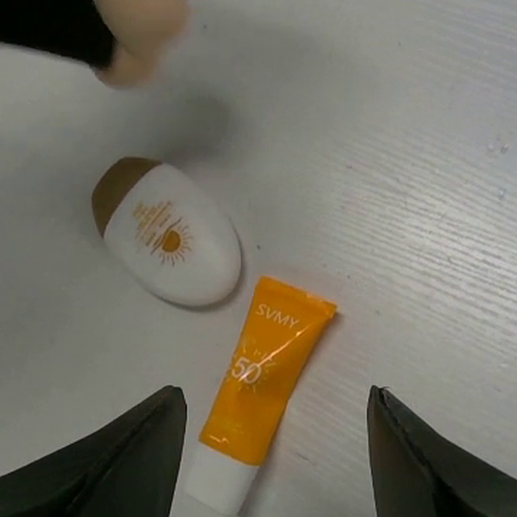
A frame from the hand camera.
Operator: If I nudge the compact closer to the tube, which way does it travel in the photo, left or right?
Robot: right
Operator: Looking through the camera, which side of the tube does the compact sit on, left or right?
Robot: left
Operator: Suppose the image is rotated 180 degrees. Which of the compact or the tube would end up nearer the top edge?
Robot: the tube
